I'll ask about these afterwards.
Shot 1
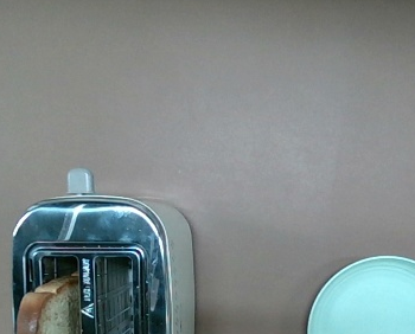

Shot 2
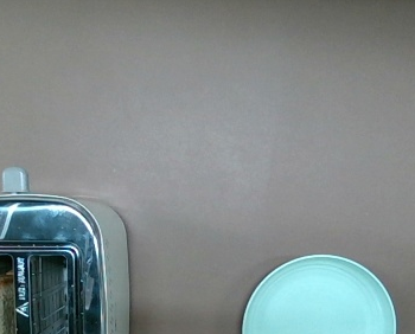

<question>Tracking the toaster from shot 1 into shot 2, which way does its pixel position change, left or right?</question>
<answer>left</answer>
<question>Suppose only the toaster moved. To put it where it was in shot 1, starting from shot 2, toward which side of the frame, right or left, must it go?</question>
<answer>right</answer>
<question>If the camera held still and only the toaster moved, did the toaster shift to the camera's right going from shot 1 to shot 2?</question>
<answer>no</answer>
